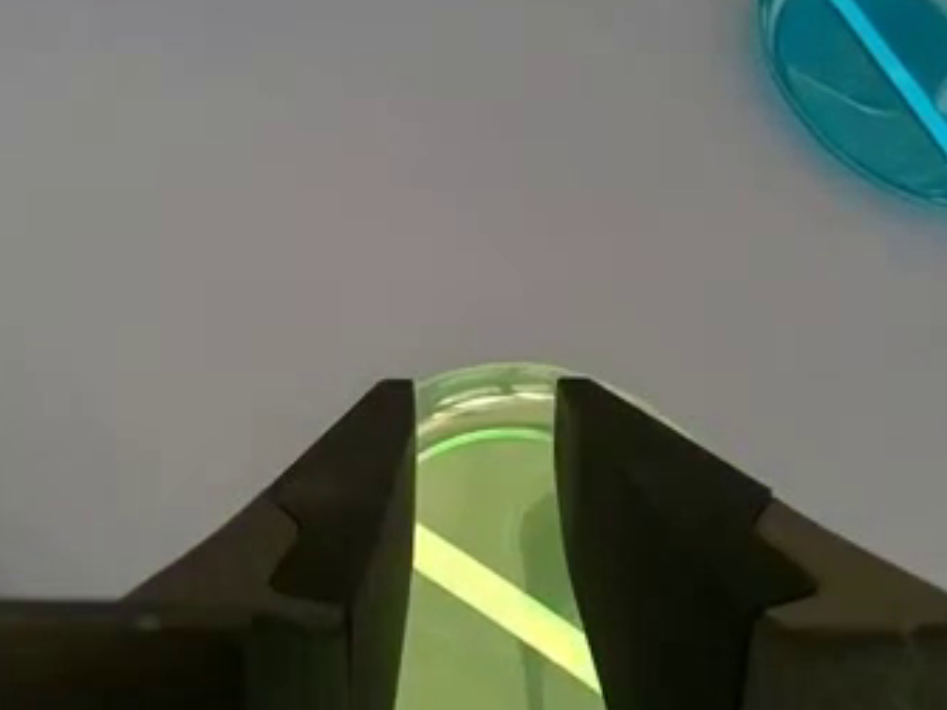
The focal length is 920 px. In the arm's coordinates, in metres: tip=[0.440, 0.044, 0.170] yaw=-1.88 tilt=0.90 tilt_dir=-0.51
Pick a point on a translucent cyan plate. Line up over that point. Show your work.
Translucent cyan plate: at (906, 57)
Spot straight below the gripper: (284, 630)
Offset right in the picture ≈ 0.269 m
Offset up in the picture ≈ 0.251 m
Picture right, in the arm's axes = (cos(yaw), sin(yaw)) = (cos(-1.88), sin(-1.88)) = (-0.304, -0.953)
Picture up, in the arm's axes = (-sin(yaw), cos(yaw)) = (0.953, -0.304)
Move = offset right · picture right + offset up · picture up = 0.269 · (-0.304, -0.953) + 0.251 · (0.953, -0.304) = (0.157, -0.333) m
Goal = tip + move = (0.440, 0.044) + (0.157, -0.333) = (0.597, -0.289) m
Distance to move = √(0.157² + (-0.333)²) = 0.368 m
Lined up already (within 0.02 m)? 0.368 ≥ 0.02, so no
